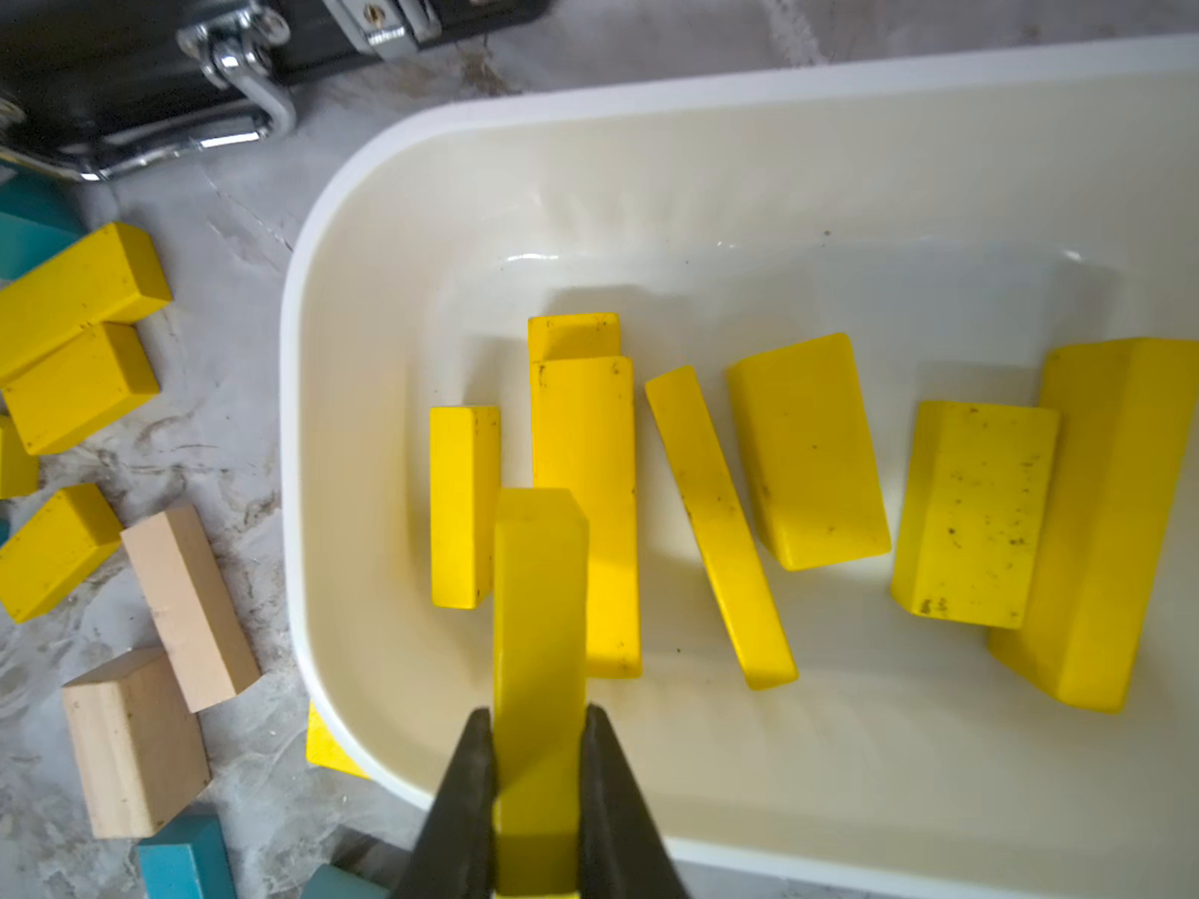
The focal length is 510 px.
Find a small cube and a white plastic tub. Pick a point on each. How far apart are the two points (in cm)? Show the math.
Small cube: pixel (61, 546), depth ≈ 20.8 cm
White plastic tub: pixel (982, 208), depth ≈ 13.6 cm
Difference in the image plane ≈ 33.1 cm
Depth difference = 20.8 − 13.6 = 7.2 cm
Total distance = √(difference in the image plane² + depth difference²) = √(33.1² + 7.2²) = 33.9 cm
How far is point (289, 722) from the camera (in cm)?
21.2
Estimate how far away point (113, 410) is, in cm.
20.2
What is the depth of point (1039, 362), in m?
0.15
